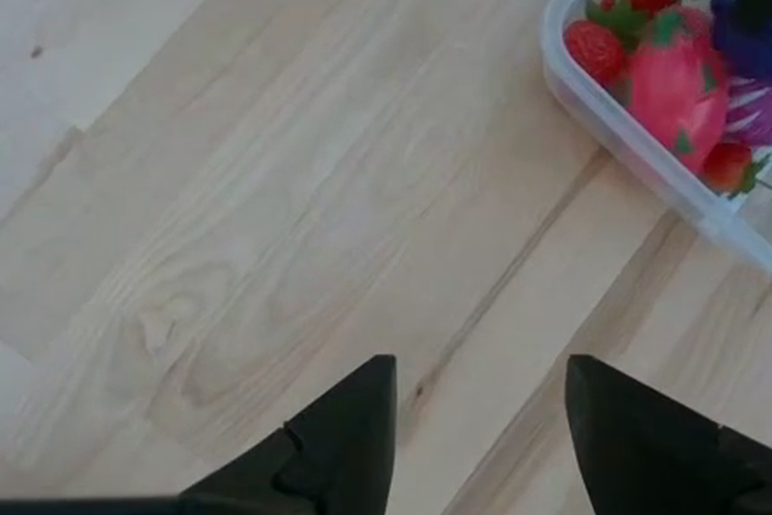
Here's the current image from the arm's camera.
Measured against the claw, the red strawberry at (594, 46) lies right.
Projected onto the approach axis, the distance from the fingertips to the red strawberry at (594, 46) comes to 173 millimetres.
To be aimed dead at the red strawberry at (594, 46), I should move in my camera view up.
